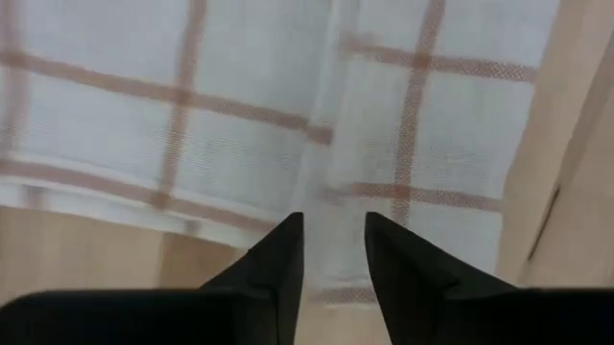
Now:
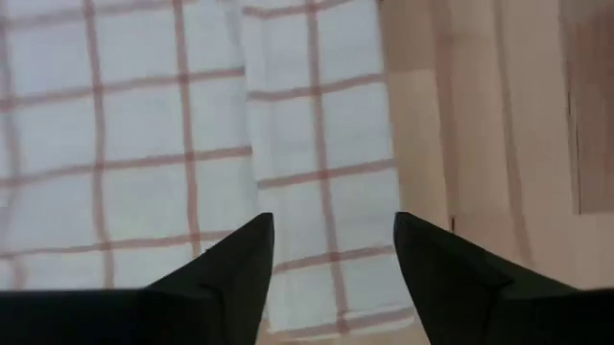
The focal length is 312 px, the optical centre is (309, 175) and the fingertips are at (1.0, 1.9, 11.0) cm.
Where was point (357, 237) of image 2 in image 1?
[446, 172]
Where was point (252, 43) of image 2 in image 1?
out of view
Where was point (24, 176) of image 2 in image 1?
out of view
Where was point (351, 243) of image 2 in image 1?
[431, 180]
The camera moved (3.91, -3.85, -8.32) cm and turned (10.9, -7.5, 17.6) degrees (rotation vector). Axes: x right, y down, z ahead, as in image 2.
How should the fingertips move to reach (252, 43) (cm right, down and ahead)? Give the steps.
Same point in image 1: out of view, so can't triangulate
Estimated depth ≈ 22.2 cm
Right of the camera = (x - centre x) × depth / focal length = (252 - 309) × 22.2 / 312 = -4.1 cm
Down from the camera = (y - centre y) × depth / focal length = (43 - 175) × 22.2 / 312 = -9.4 cm
Offset = (right, down, depth) - fingertips = (-4.1, -9.4, 22.2) - (1.0, 1.9, 11.0) = (-5.1, -11.3, 11.2) cm
Between the fingers? no
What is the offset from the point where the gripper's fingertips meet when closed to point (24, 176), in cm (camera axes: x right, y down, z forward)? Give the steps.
Same point in image 1: out of view, so can't triangulate
Estimated depth ≈ 23.8 cm
Right of the camera ≈ -22.1 cm
Down from the camera ≈ 0.1 cm
Offset = (right, down, depth) - fingertips = (-22.1, 0.1, 23.8) - (1.0, 1.9, 11.0) = (-23.1, -1.8, 12.8) cm
Between the fingers? no
